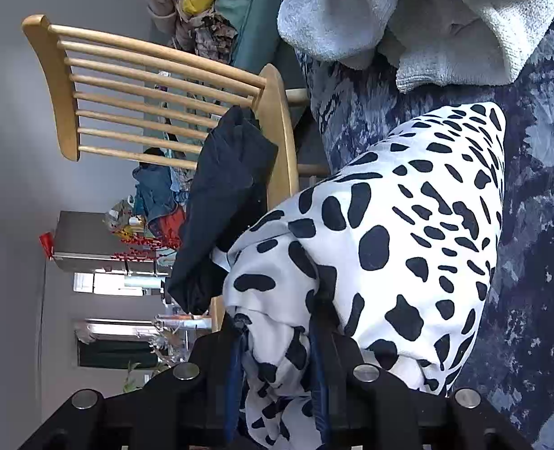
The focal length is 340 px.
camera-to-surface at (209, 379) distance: 6.7 cm.
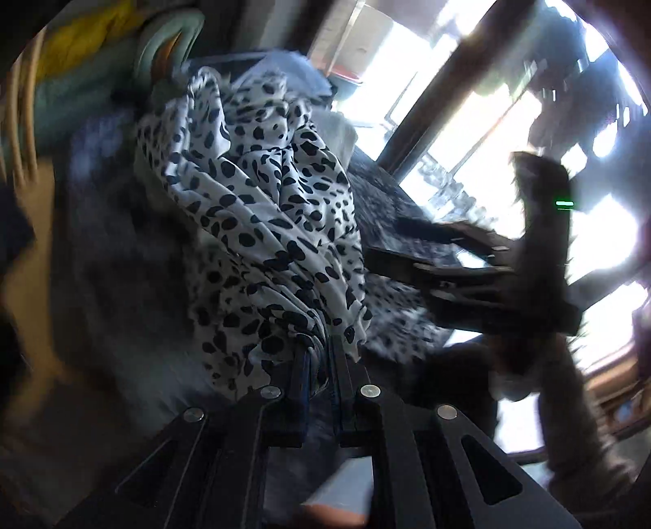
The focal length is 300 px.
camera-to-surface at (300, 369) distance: 9.2 cm.
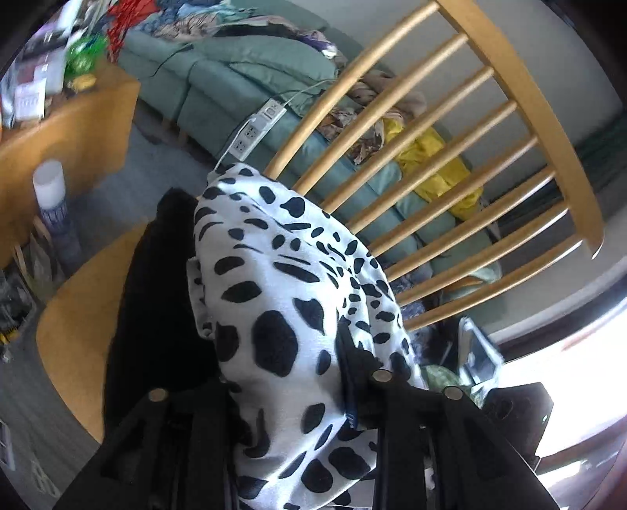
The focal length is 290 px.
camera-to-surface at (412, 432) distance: 5.5 cm.
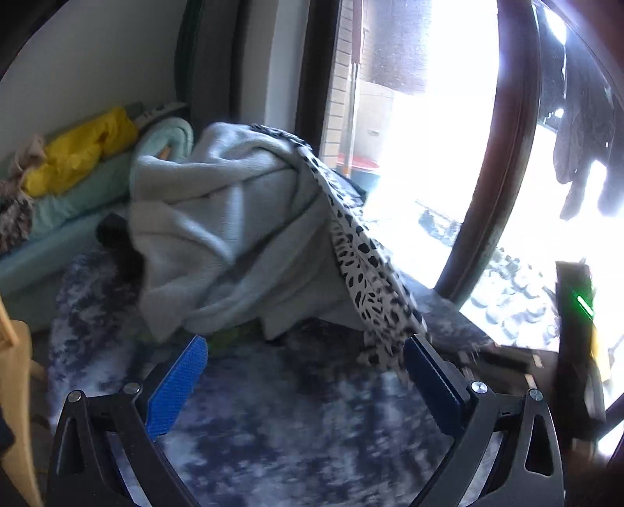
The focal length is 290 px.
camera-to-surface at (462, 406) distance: 6.2 cm.
